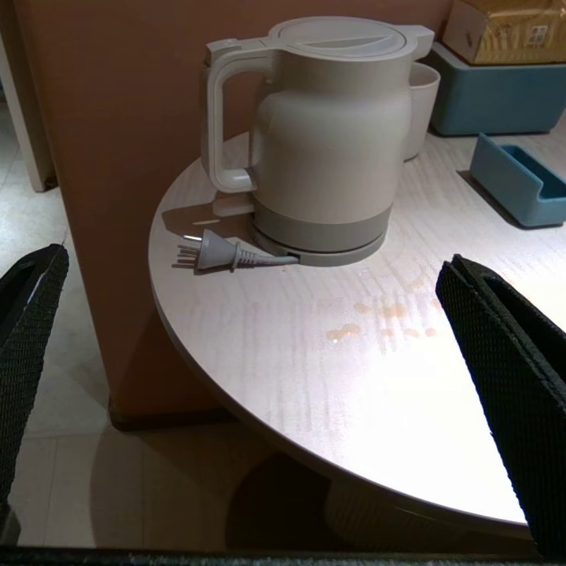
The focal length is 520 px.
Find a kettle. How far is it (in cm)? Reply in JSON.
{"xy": [331, 123], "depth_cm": 40.7}
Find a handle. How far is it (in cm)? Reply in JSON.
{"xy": [237, 56], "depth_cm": 39.6}
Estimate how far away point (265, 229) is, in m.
0.495
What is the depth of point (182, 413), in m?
1.220
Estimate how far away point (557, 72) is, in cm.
64.6
